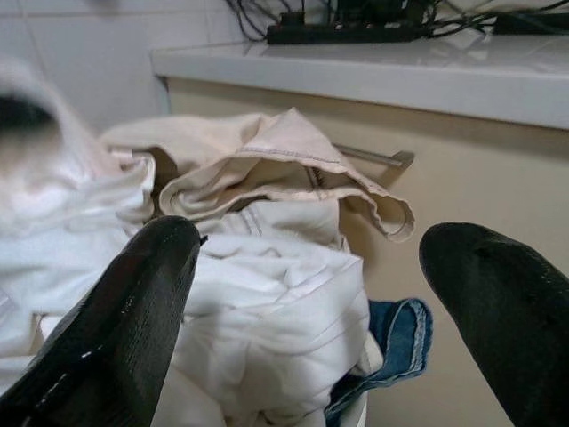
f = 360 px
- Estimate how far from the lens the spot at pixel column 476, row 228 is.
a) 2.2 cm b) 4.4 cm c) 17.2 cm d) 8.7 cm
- d
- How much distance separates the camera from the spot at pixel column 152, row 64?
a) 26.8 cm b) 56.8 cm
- b
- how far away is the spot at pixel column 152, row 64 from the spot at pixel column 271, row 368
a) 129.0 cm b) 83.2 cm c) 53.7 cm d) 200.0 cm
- c
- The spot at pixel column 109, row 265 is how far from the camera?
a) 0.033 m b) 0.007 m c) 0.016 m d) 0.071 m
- d
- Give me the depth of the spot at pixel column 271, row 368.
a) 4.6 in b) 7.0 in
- b
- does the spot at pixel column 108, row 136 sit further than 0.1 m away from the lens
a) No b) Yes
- b
